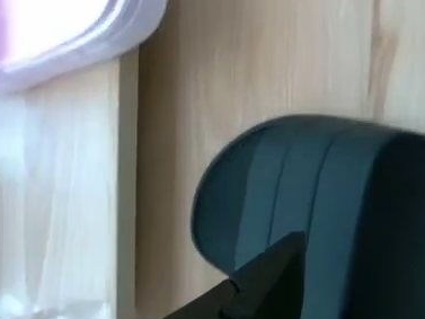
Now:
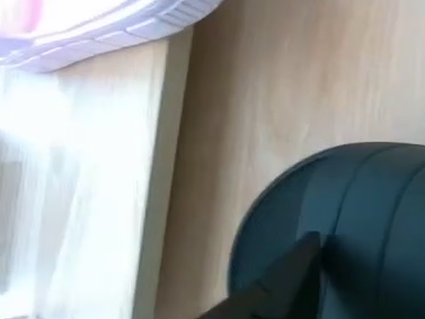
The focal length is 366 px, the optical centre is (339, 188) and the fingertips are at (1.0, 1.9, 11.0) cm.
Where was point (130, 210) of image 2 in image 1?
[104, 201]
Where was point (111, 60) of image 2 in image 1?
[72, 78]
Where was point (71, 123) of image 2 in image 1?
[43, 135]
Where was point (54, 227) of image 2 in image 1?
[37, 229]
